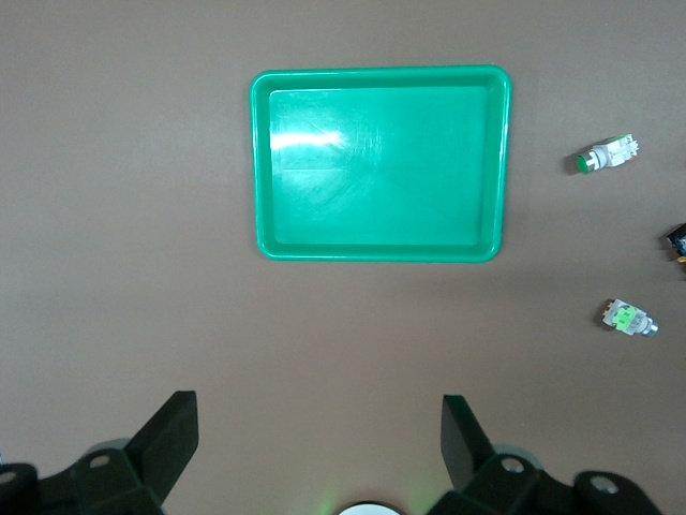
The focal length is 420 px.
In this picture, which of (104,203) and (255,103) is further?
(104,203)

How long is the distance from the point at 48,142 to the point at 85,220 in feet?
0.40

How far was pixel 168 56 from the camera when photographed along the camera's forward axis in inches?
22.36

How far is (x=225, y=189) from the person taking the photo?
0.60m

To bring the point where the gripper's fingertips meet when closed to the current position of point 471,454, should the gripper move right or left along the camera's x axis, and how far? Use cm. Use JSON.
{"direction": "right", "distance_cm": 4.5}

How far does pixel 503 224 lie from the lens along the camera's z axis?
0.58 m

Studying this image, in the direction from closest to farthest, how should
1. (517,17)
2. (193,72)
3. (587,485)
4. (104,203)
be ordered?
(587,485) → (517,17) → (193,72) → (104,203)

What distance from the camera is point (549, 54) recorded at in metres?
0.53

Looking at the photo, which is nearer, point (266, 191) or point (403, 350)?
point (266, 191)

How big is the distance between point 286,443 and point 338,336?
0.21 metres

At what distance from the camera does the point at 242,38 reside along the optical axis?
1.823ft

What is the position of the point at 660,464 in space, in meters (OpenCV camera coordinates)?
(0.488, 0.313, 0.641)

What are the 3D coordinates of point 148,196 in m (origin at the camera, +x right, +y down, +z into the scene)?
(-0.294, -0.097, 0.614)

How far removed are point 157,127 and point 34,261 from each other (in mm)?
299

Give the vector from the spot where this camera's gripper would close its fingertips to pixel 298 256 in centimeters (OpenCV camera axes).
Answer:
(-5.8, -7.0, 42.9)

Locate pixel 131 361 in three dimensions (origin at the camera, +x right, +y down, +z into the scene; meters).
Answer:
(-0.352, 0.162, 0.676)

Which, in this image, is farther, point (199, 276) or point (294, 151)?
point (199, 276)

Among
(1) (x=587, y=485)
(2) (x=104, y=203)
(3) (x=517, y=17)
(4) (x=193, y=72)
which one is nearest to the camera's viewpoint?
(1) (x=587, y=485)

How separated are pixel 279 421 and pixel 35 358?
0.42 meters

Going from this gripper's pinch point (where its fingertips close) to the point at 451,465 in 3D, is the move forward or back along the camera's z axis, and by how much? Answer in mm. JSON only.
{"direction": "back", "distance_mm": 32}

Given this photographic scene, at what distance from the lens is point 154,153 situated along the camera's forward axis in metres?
0.60

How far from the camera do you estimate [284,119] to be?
0.57 metres

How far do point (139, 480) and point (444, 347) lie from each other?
56.5 cm

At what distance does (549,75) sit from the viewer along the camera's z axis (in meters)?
0.54

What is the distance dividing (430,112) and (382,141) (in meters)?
0.07

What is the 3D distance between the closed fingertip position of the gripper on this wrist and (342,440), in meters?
0.56

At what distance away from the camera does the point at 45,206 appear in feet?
2.07
